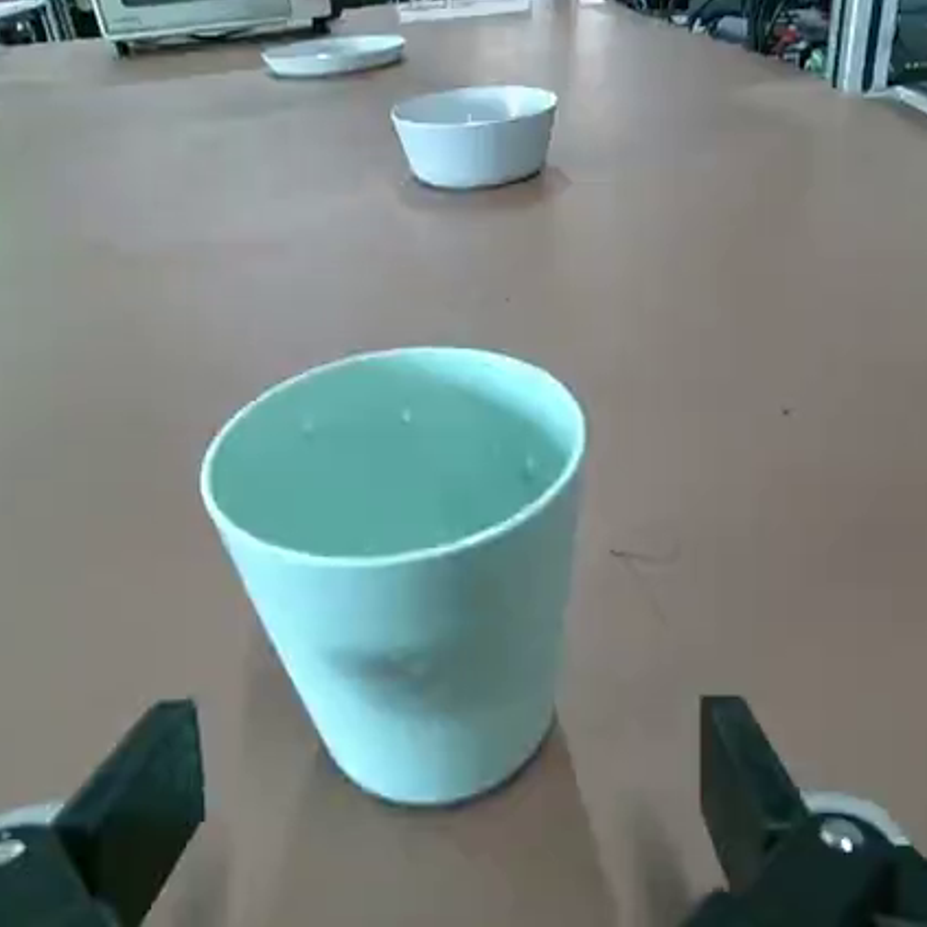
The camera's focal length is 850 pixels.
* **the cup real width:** 7 cm
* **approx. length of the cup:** 10 cm
